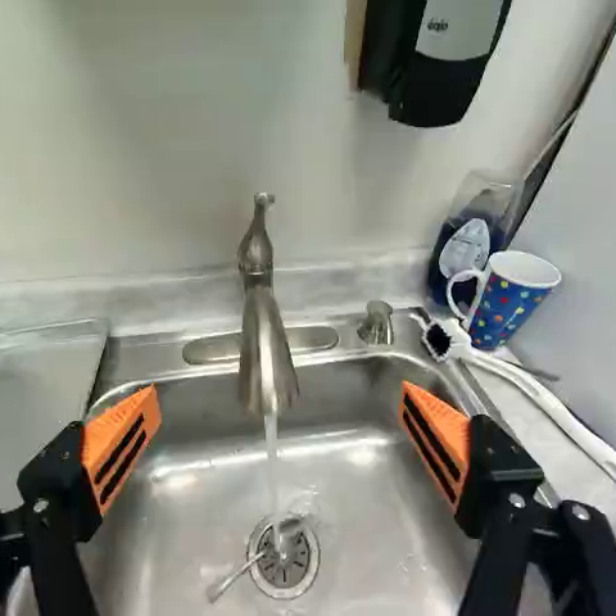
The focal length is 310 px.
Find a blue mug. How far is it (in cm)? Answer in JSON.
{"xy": [516, 279], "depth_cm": 42.1}
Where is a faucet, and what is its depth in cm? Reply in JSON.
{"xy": [268, 384], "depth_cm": 24.1}
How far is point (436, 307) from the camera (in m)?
0.558
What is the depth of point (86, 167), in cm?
38.8
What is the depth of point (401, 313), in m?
0.569
